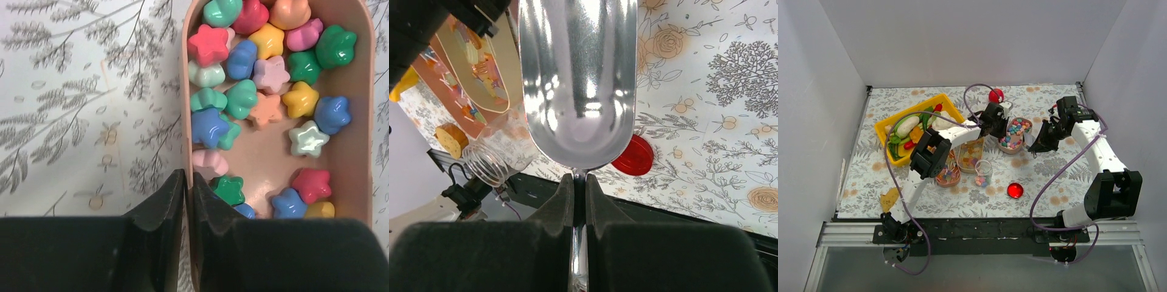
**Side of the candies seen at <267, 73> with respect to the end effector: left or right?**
right

